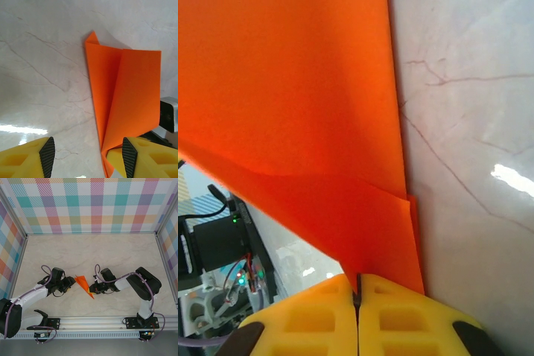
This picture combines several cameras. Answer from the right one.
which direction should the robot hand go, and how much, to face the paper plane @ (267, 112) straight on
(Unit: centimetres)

left 1.9 cm, up 5.8 cm

